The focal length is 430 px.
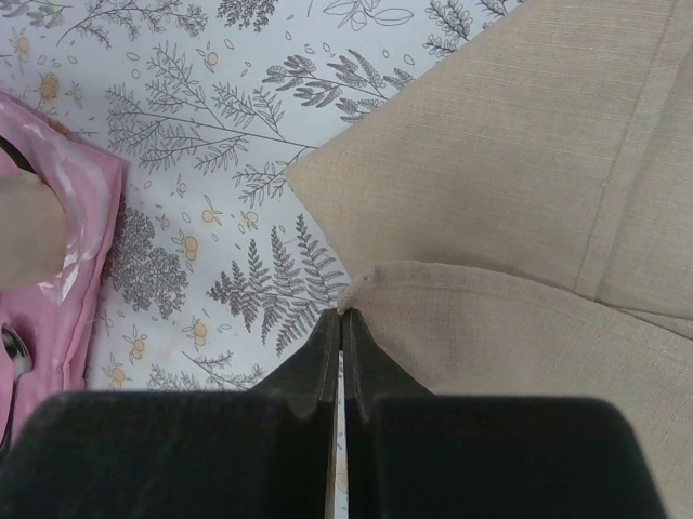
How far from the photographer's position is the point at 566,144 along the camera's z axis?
193 millimetres

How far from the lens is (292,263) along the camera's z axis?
261 mm

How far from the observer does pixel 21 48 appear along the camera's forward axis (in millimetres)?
314

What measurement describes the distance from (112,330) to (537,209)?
0.309 m

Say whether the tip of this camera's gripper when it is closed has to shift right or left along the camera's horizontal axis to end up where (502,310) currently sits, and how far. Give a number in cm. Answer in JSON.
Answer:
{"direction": "right", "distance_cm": 7.7}

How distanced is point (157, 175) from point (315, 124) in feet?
0.398

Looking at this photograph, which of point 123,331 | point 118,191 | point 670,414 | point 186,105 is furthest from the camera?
point 123,331

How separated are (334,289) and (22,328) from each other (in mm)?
286

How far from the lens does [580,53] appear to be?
0.600ft

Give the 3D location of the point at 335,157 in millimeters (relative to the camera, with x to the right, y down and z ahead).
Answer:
(-6, -57, 228)

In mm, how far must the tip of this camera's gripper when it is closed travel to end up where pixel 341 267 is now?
103

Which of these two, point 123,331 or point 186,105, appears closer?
point 186,105

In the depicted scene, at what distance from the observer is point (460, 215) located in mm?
214

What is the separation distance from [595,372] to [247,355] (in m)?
0.203

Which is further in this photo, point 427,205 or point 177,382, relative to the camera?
point 177,382

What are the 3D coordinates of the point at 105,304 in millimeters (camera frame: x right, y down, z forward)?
(-185, 31, 324)

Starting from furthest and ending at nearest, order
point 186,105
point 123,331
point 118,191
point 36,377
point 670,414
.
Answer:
point 36,377
point 123,331
point 118,191
point 186,105
point 670,414

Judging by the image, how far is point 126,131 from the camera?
29.1 cm

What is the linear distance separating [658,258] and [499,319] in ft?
0.246

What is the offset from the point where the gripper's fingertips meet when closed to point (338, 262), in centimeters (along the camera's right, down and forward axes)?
(-0.4, -2.0, 10.1)

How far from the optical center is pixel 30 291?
34.4cm

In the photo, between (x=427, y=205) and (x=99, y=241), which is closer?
(x=427, y=205)

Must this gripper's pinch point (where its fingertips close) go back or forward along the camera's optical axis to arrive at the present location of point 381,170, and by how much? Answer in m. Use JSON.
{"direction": "forward", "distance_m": 0.071}

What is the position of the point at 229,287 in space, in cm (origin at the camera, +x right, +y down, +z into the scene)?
(-7.8, 1.5, 28.1)

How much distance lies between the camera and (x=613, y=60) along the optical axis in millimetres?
180

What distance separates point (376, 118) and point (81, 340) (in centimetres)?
27.4

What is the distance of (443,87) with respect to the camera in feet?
0.664
